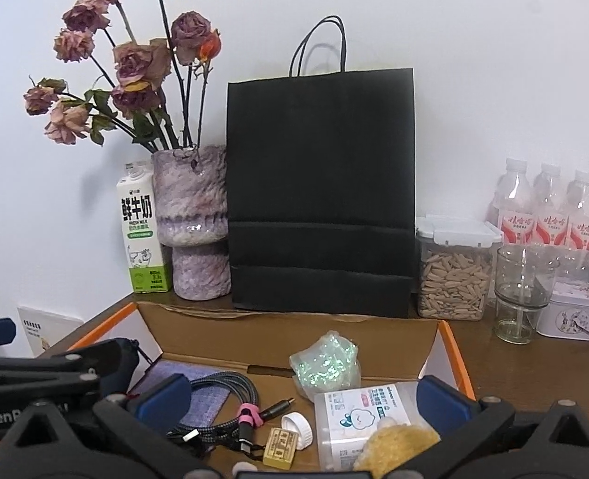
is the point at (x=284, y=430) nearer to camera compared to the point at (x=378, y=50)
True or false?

True.

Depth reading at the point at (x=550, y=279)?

0.376 m.

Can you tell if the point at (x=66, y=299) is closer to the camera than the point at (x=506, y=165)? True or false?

False.

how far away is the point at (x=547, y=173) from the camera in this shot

0.419 m.

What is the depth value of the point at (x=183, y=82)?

0.430 m.

